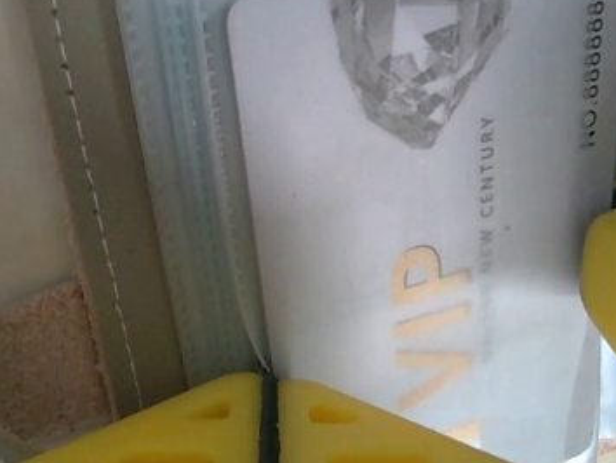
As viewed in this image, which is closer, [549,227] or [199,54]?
[199,54]

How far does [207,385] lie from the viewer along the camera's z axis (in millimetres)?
89

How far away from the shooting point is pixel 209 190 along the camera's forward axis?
0.081 m

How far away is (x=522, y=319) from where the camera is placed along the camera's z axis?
0.343ft

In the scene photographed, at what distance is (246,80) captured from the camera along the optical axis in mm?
76

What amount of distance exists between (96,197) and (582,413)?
0.086 meters

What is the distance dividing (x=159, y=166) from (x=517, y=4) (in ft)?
0.158

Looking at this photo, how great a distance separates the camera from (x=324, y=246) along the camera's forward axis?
8.7 cm

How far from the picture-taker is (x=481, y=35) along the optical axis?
8.4 cm

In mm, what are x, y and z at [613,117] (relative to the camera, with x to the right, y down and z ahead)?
(42, -16, 96)

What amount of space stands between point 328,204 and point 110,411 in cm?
4.2

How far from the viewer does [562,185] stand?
0.098 metres

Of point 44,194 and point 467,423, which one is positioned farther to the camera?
point 467,423

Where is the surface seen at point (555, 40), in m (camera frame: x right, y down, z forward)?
(0.032, -0.025, 0.088)

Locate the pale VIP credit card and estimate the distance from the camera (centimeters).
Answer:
(416, 263), 9.3 centimeters

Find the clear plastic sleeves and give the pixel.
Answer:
[176,176]

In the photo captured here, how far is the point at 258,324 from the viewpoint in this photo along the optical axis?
9.0 centimetres

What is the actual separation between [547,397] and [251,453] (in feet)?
0.196

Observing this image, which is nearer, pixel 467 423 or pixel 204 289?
pixel 204 289

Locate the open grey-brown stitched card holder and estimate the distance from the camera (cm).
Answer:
(77, 176), 8.1 cm
